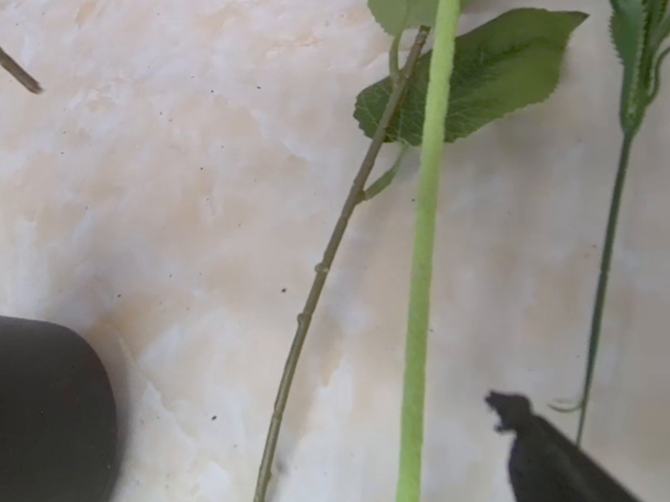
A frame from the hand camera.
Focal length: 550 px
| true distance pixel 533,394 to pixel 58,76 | 30.1 centimeters |
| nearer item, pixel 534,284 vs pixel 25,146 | Pixel 534,284 |
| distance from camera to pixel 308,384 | 22.4 centimeters |
